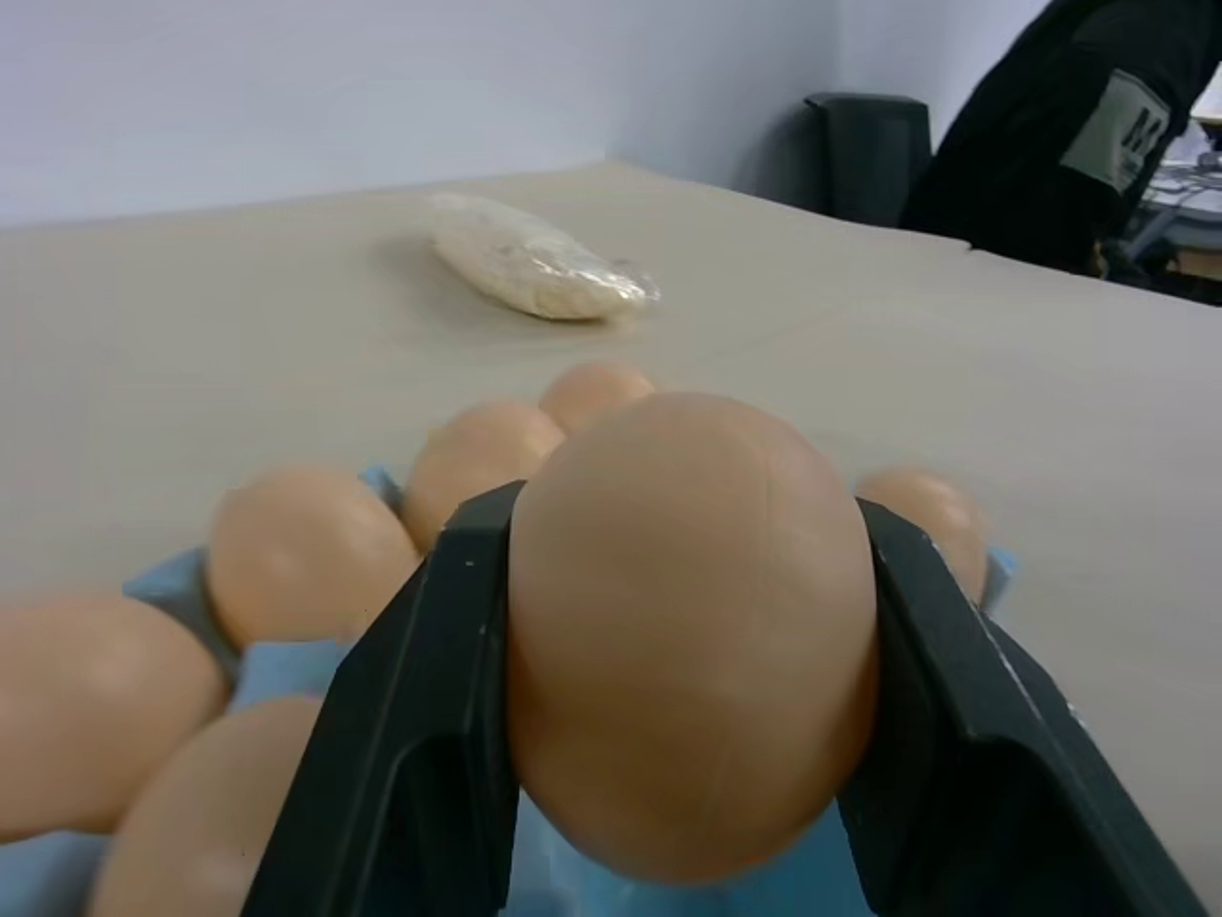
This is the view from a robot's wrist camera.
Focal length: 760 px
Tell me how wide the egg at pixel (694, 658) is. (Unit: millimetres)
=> It measures about 33 mm.
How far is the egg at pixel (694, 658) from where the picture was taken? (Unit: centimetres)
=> Its depth is about 6.2 cm.
